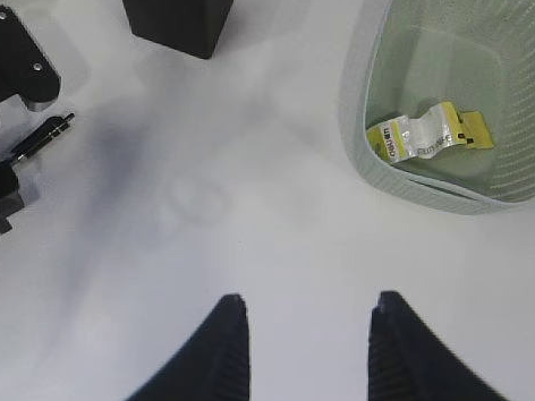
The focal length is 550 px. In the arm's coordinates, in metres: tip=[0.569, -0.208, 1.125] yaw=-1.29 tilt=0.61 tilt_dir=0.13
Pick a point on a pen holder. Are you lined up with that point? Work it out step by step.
Pen holder: pixel (178, 15)
Going straight down, the gripper lands at: (255, 297)
Gap right in the picture: about -0.066 m
Gap up in the picture: about 0.224 m
Picture right, in the arm's axes = (cos(yaw), sin(yaw)) = (cos(-1.29), sin(-1.29)) = (0.277, -0.961)
Picture up, in the arm's axes = (-sin(yaw), cos(yaw)) = (0.961, 0.277)
Move = gap right * picture right + gap up * picture up = -0.066 * (0.277, -0.961) + 0.224 * (0.961, 0.277) = (0.197, 0.125) m
Target = tip + move = (0.569, -0.208) + (0.197, 0.125) = (0.766, -0.083) m
Length of the move = sqrt(0.197^2 + 0.125^2) = 0.233 m
Lined up (within 0.02 m)? 0.233 >= 0.02, so no
